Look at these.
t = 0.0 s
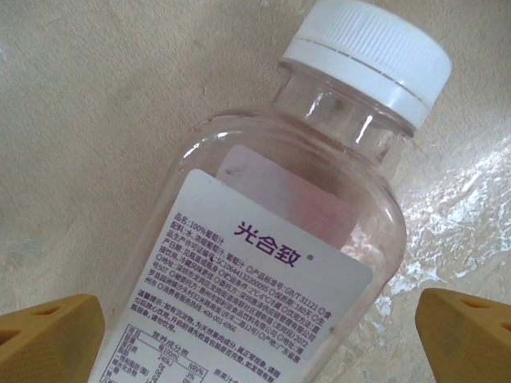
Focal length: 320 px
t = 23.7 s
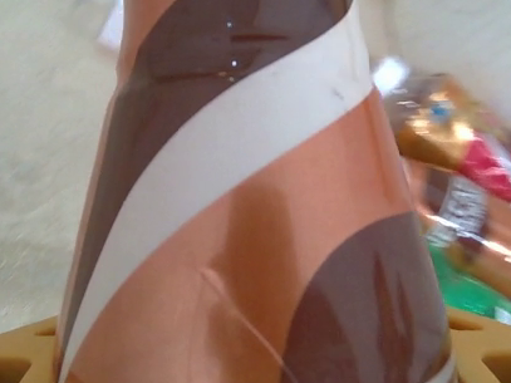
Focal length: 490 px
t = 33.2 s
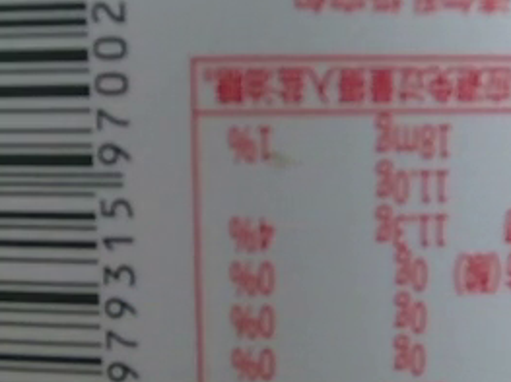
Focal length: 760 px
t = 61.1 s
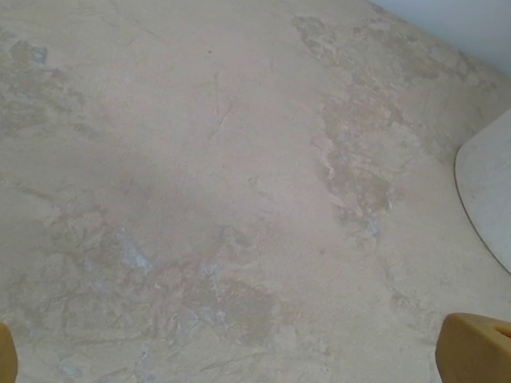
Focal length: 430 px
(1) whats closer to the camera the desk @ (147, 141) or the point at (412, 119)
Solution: The desk @ (147, 141)
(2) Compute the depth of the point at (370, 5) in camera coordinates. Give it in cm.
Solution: 63 cm
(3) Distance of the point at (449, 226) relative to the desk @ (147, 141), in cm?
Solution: 32 cm
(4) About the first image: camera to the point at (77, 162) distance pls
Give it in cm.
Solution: 12 cm
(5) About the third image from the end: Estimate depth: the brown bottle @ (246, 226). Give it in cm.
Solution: 6 cm
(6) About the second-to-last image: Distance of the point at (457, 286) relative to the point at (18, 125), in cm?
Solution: 3 cm
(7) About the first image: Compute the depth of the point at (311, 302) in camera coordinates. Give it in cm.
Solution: 9 cm
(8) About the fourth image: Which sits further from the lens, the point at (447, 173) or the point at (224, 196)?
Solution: The point at (447, 173)
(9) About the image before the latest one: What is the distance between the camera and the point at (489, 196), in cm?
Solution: 4 cm
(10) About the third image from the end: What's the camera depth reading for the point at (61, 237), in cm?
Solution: 24 cm
